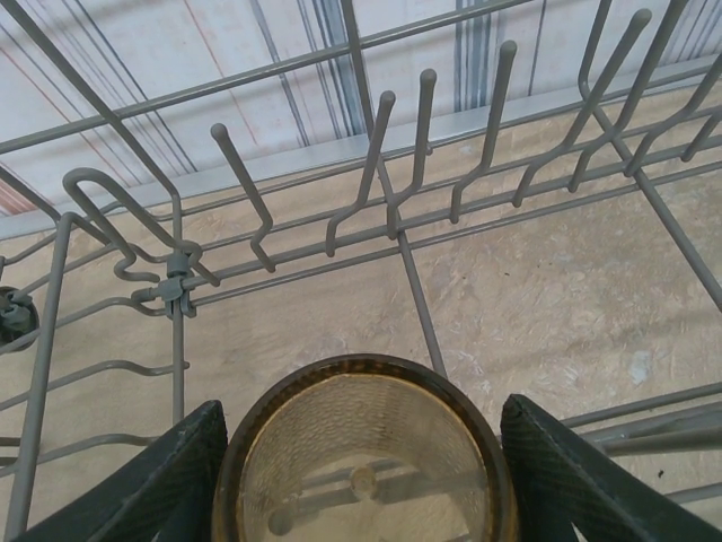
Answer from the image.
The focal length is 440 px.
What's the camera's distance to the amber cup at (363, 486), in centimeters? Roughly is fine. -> 9 cm
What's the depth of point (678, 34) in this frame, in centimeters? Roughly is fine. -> 28 cm
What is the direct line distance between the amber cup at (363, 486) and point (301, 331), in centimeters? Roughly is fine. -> 15 cm
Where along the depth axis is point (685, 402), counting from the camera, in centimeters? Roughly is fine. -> 18 cm
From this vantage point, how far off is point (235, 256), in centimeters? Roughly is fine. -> 26 cm
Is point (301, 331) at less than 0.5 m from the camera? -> yes
